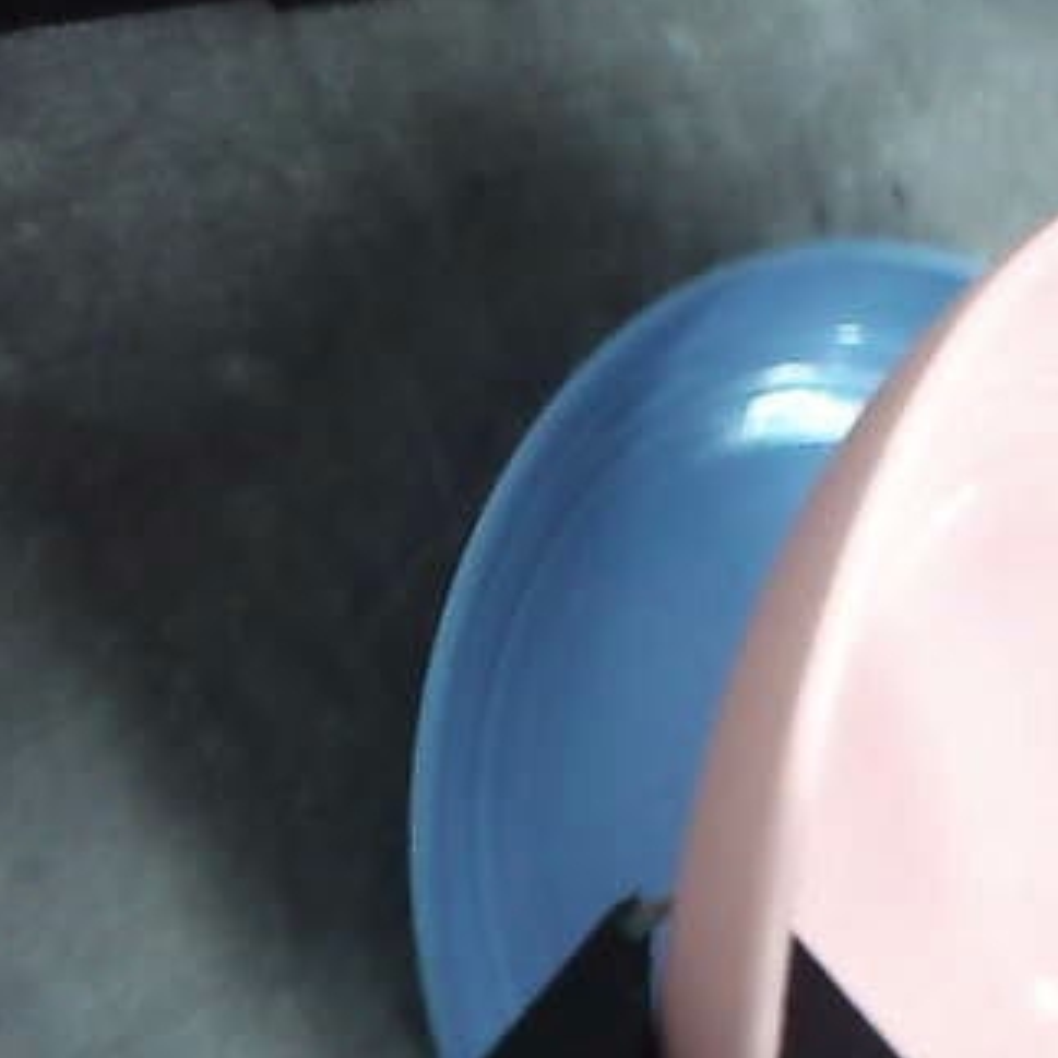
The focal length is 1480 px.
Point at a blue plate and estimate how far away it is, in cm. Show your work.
Pixel: (574, 656)
Edge pixels: (423, 1006), (802, 247)
Size in pixels = √((802 - 423)² + (1006 - 247)²) = 848 px
True size ≈ 13.2 cm
Depth = focal length × true size / size in pixels = 1480 × 13.2 / 848 = 23.0 cm
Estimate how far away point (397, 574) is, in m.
0.240
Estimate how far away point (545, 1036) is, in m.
0.098
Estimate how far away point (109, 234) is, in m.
0.223
